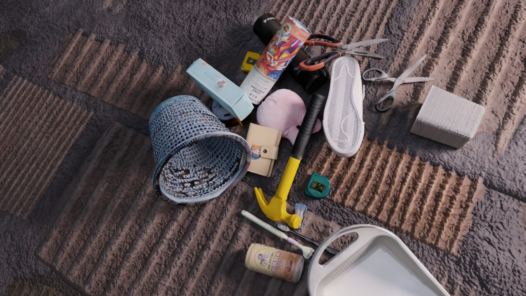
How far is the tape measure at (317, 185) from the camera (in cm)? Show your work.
Edge pixels: (323, 175), (314, 198)
True size parallel to the image plane ≈ 5.5 cm
Size in the image = √((323 − 314)² + (198 − 175)²) = 25 px
Focal length ≈ 380 px
Distance = focal length × true size / size in the image = 380 × 5.5 / 25 = 83.6 cm
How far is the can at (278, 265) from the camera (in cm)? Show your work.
Edge pixels: (245, 254), (302, 270)
True size parallel to the image plane ≈ 12.5 cm
Size in the image = √((302 − 245)² + (270 − 254)²) = 59 px
Distance = focal length × true size / size in the image = 380 × 12.5 / 59 = 80.5 cm
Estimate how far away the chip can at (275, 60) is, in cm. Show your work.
Edge pixels: (300, 22), (247, 96)
True size parallel to the image plane ≈ 22.0 cm
Size in the image = √((300 − 247)² + (96 − 22)²) = 91 px
Distance = focal length × true size / size in the image = 380 × 22.0 / 91 = 91.9 cm
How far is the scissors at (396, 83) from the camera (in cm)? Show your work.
Edge pixels: (361, 77), (426, 54)
True size parallel to the image plane ≈ 16.2 cm
Size in the image = √((426 − 361)² + (77 − 54)²) = 69 px
Distance = focal length × true size / size in the image = 380 × 16.2 / 69 = 89.2 cm
